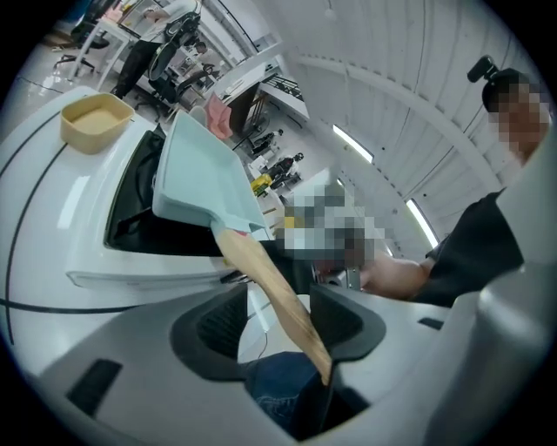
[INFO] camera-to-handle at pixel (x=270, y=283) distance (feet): 0.3
